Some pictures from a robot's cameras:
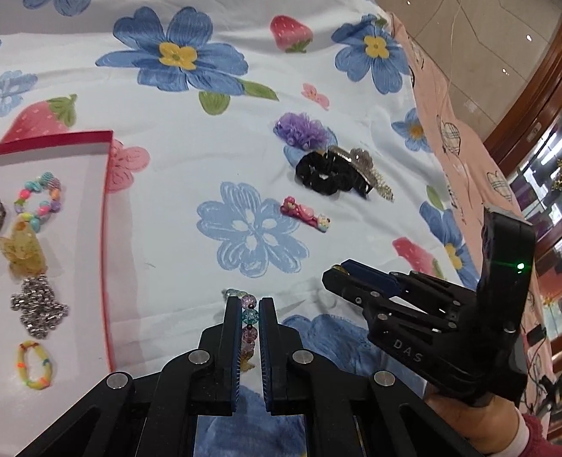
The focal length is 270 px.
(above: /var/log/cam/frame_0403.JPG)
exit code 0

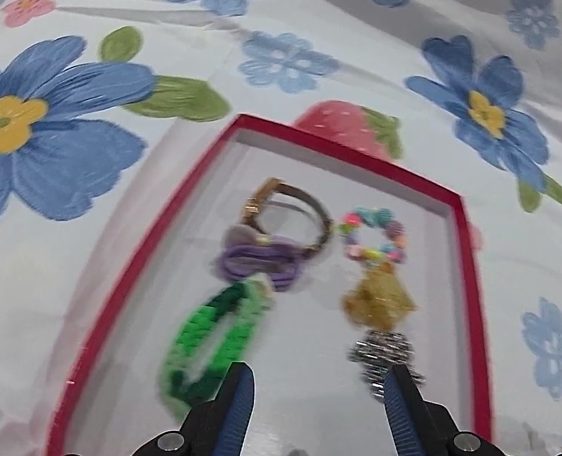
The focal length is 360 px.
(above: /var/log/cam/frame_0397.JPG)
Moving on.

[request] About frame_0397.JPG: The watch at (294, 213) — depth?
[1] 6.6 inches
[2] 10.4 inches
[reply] 2
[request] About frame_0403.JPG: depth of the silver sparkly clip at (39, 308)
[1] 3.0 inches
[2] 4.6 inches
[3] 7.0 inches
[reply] 2
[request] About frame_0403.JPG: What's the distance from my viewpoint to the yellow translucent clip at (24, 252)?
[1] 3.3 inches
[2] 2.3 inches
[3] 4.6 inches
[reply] 3
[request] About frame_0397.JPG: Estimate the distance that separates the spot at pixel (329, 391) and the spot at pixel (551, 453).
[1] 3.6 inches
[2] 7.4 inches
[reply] 2
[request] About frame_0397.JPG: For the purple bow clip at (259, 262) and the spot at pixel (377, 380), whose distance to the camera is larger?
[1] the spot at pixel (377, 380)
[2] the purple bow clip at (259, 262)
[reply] 2
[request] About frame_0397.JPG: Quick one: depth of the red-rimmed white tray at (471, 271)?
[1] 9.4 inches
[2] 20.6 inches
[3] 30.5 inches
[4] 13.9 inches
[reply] 1
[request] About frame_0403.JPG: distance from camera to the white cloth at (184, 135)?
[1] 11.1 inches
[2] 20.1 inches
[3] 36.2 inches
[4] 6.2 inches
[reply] 1
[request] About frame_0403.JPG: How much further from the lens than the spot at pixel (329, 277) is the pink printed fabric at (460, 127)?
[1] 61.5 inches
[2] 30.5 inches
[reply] 2
